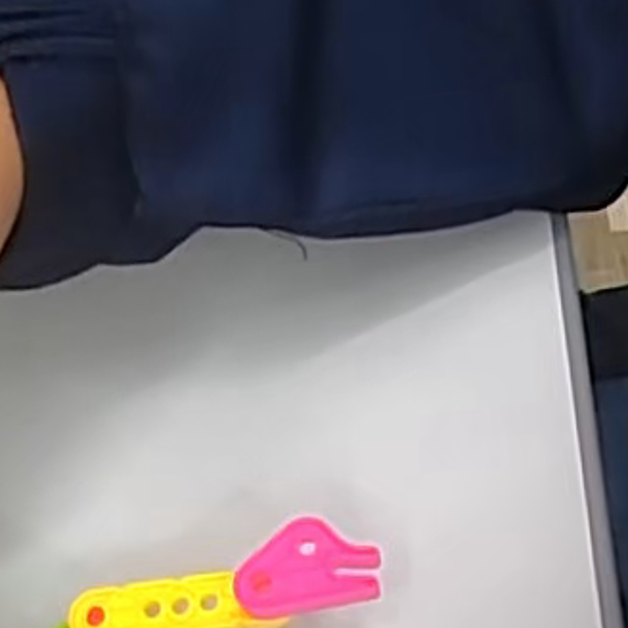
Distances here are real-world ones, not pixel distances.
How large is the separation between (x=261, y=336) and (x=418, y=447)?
1.93 inches

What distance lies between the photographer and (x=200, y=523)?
0.919 ft

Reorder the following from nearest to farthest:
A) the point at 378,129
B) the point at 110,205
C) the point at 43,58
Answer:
the point at 43,58
the point at 110,205
the point at 378,129

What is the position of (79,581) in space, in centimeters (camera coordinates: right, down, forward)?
(-5.6, 6.4, 27.2)

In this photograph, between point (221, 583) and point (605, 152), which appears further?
point (605, 152)

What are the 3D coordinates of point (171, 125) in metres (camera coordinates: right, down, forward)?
(-0.028, -0.037, 0.228)

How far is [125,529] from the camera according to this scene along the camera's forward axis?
279 millimetres

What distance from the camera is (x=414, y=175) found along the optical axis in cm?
26.5

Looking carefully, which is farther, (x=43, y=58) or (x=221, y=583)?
(x=221, y=583)

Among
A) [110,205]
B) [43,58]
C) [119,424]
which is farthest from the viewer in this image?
[119,424]

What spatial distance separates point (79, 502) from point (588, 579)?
0.122 meters

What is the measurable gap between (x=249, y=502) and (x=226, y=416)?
0.023 metres

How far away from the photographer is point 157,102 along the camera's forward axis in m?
0.225

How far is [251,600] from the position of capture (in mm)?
242

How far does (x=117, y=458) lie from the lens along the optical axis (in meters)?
0.287

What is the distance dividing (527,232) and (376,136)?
0.072 meters

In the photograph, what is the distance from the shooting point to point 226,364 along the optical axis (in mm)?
298

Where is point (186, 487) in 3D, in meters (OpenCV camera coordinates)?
(-0.032, 0.043, 0.285)

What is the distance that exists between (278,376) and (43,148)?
0.104m

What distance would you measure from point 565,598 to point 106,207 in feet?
0.453

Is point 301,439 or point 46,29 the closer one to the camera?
point 46,29

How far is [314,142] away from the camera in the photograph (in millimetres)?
250

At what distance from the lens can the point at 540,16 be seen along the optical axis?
0.873ft
